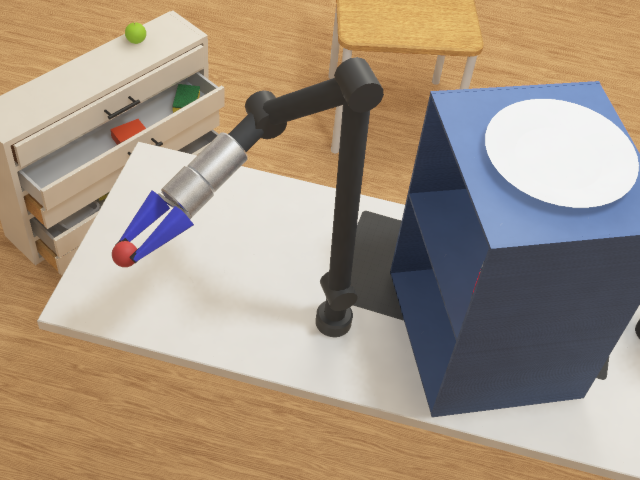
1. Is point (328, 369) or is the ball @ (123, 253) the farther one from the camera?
Of point (328, 369) and the ball @ (123, 253), the one farther from the camera is point (328, 369).
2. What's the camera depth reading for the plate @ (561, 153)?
In camera coordinates, the plate @ (561, 153) has a depth of 1.37 m.
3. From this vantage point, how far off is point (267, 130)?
The distance between the lens and point (267, 130) is 1.41 m.
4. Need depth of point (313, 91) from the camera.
The distance between the camera and point (313, 91) comes out to 1.30 m.
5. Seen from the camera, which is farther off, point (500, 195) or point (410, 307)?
As for point (500, 195) and point (410, 307), the farther away is point (410, 307).
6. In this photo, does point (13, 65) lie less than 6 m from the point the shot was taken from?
yes
